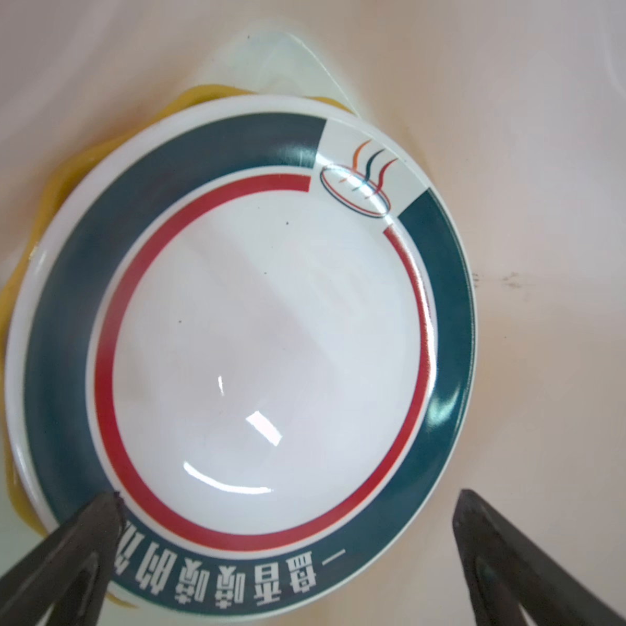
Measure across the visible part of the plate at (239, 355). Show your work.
Real span ~ 18.3 cm
Opposite edges: (15, 308), (467, 402)
Span in the image = sqrt((467 - 15)**2 + (402 - 308)**2) = 462 px
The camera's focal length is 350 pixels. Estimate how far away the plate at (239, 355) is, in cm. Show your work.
Depth = focal length * real span / span in the image = 350 * 18.3 / 462 = 13.9 cm
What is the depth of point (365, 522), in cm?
15.9
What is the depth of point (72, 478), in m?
0.111
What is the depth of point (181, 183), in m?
0.115
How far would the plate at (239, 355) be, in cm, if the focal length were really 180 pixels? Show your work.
Depth = focal length * real span / span in the image = 180 * 18.3 / 462 = 7.1 cm
